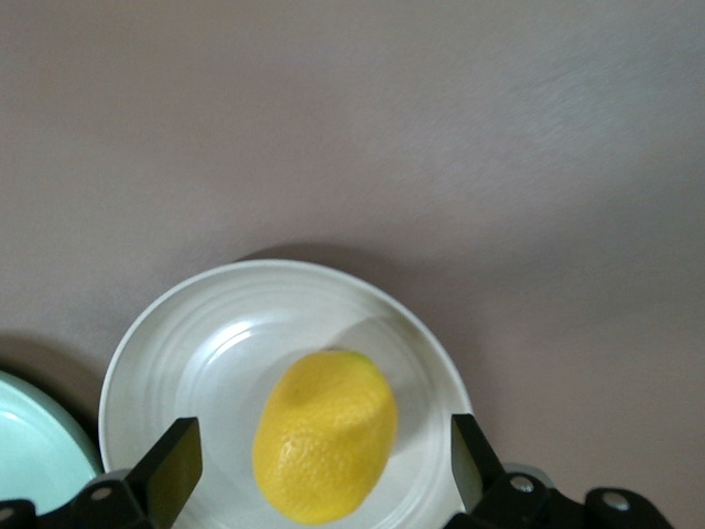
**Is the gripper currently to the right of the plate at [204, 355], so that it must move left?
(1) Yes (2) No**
1

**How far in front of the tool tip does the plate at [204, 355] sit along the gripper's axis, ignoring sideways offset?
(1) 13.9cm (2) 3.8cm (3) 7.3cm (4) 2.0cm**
3

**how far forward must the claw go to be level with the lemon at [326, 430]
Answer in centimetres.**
1.6cm.

